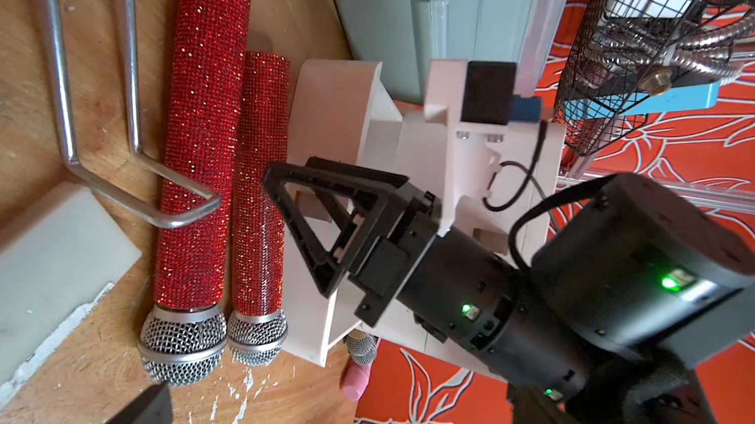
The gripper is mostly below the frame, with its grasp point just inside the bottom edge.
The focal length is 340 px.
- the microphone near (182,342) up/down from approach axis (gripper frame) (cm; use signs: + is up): -6.4
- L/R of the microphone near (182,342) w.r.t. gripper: left
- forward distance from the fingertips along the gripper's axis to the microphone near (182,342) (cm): 7.9
